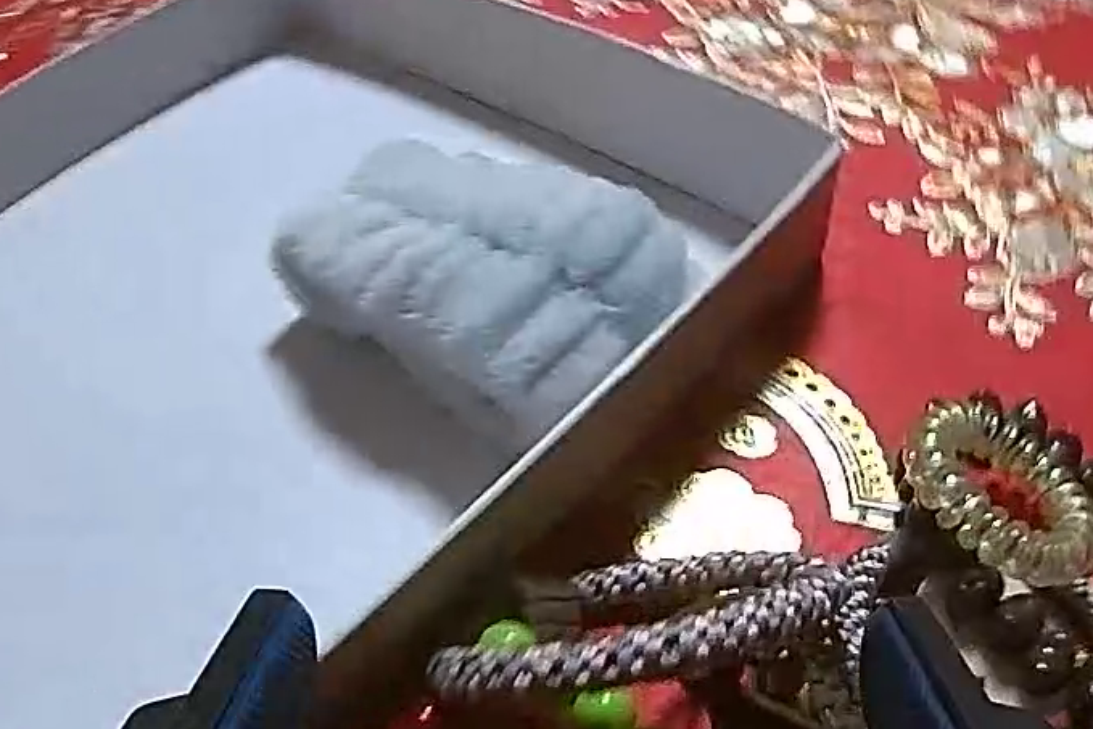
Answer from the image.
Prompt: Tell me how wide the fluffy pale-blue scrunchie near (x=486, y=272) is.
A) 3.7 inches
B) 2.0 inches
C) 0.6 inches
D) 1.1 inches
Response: B

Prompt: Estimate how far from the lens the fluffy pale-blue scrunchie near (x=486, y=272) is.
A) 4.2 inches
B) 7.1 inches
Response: B

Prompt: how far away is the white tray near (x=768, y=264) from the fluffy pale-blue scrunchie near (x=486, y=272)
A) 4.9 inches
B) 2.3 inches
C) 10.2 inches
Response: B

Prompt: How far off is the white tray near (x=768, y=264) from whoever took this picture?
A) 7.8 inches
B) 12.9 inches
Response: A

